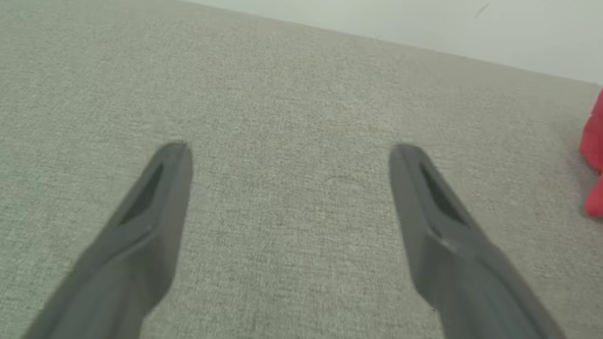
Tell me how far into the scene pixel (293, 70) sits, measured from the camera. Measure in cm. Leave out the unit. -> 36.0
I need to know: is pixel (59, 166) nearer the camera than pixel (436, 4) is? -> yep
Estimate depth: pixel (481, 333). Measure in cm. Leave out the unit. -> 7.3
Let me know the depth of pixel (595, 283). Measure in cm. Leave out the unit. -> 25.5
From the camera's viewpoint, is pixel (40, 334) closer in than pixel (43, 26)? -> yep
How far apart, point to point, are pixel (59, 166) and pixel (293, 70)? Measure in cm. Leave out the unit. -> 18.2
